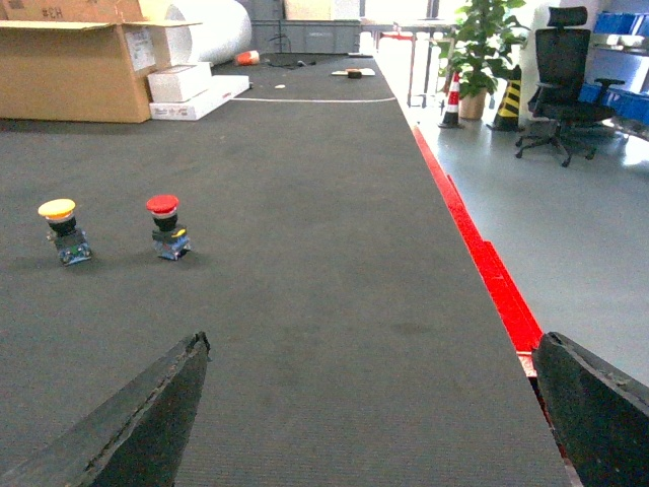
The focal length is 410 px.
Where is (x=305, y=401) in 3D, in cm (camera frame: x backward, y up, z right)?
(-34.8, -12.8, -2.2)

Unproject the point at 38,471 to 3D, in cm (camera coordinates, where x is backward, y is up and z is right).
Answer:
(-5.9, -3.2, -4.3)

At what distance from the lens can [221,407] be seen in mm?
342

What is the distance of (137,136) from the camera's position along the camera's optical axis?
1.045m

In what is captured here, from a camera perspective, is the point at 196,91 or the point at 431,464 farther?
the point at 196,91

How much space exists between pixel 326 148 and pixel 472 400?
73.6 centimetres

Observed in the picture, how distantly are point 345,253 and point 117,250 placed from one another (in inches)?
12.27

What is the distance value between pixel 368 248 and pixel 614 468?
1.643 feet

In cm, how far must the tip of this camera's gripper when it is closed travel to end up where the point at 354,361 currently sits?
29.8

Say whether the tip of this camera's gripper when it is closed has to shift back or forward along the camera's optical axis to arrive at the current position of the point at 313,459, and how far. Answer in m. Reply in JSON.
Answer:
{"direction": "forward", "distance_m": 0.204}

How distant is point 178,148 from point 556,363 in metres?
0.998

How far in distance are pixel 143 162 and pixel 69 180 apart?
14.5 cm

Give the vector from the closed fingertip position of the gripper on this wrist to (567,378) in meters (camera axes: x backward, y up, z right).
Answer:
(0.014, -0.005, 0.042)

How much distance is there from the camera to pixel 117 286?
0.483 metres

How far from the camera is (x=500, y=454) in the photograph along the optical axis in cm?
31.0

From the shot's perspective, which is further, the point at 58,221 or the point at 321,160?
the point at 321,160

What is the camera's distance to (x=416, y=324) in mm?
434

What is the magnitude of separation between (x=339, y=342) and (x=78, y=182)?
0.652 metres

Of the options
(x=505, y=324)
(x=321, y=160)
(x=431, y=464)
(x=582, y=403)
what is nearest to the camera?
(x=582, y=403)

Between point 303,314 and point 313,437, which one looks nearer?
point 313,437

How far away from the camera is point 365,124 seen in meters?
1.154

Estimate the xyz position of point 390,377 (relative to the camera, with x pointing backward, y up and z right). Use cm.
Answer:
(-37.1, -11.5, 5.4)

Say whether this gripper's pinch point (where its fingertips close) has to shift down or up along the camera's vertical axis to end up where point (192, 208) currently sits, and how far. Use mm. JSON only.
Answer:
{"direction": "up", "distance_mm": 95}

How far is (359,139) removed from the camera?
1037 mm

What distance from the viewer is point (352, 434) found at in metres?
0.323

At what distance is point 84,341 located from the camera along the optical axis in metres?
0.406

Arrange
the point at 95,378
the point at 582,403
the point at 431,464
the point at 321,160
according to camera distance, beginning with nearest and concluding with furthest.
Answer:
the point at 582,403 < the point at 431,464 < the point at 95,378 < the point at 321,160
